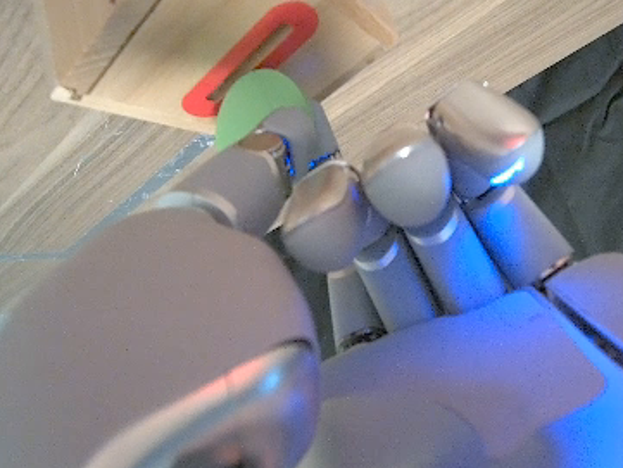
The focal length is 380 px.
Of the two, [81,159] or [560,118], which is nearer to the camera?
[81,159]

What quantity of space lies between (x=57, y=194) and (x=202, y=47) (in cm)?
30.4

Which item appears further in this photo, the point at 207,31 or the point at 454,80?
the point at 454,80

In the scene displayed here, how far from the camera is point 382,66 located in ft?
1.07

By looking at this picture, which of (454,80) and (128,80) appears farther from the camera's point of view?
(454,80)

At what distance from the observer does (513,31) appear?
1.077 ft

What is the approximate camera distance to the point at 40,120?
297mm

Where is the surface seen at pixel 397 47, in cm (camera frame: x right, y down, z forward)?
(7.3, -14.2, 30.9)

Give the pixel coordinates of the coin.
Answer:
[258, 109]

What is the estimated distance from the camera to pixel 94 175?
374 mm

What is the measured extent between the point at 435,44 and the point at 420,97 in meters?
0.08

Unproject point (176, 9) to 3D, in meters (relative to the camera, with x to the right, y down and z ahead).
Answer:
(-0.038, -0.061, 0.126)

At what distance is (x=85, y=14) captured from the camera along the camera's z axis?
0.447 ft

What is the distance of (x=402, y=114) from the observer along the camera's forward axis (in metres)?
0.42

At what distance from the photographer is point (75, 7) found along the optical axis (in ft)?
0.47

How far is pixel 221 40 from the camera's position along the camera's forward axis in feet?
0.46

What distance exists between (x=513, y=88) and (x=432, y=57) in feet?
0.63

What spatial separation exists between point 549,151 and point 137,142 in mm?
444
